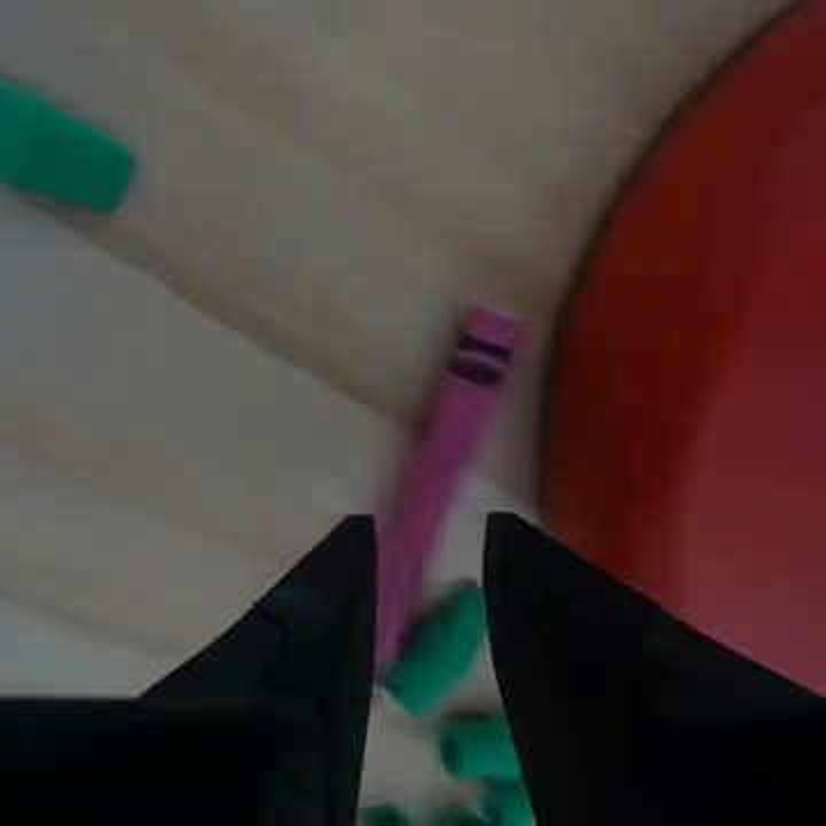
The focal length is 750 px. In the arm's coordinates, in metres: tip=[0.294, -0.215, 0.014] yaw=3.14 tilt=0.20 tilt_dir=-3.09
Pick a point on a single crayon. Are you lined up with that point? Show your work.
Single crayon: at (432, 466)
Spot straight below the gripper: (405, 501)
Error right in the picture ≈ 0.004 m
Error up in the picture ≈ 0.006 m
Picture right, in the arm's axes = (cos(yaw), sin(yaw)) = (cos(3.14), sin(3.14)) = (-1.000, 0.002)
Picture up, in the arm's axes = (-sin(yaw), cos(yaw)) = (-0.002, -1.000)
Move = error right · picture right + error up · picture up = 0.004 · (-1.000, 0.002) + 0.006 · (-0.002, -1.000) = (-0.004, -0.006) m
Goal = tip + move = (0.294, -0.215) + (-0.004, -0.006) = (0.290, -0.221) m
Length of the move = √((-0.004)² + (-0.006)²) = 0.007 m
Lined up (within 0.02 m)? 0.007 < 0.02, so yes
